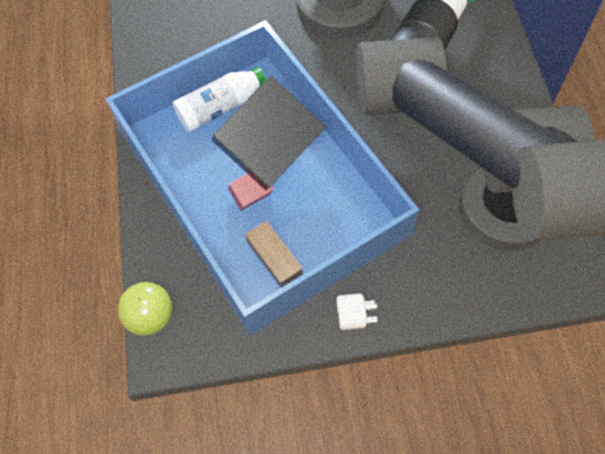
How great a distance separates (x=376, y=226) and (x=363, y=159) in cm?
9.4

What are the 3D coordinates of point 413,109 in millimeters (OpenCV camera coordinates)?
(139, -148, 891)

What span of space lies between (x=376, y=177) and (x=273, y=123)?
15.8 centimetres

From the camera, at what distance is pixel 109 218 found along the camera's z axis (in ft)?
6.006

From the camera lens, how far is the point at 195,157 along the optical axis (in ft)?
3.416

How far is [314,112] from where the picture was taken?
105.7cm

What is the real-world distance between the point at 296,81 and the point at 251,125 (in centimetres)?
16.0

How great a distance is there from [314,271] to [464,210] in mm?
234

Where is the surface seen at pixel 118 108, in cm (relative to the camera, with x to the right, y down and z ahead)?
(-26.2, -16.9, 102.3)

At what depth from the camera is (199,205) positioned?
1005 mm

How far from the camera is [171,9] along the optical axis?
117.2 centimetres

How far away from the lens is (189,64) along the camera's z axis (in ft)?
3.388

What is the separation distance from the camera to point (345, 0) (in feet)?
3.605

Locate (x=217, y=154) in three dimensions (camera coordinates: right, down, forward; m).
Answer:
(-0.124, -0.106, 1.042)

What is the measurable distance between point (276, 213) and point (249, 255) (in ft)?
0.239

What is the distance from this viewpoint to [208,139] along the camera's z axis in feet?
3.459

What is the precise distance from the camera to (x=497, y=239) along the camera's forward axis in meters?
0.941
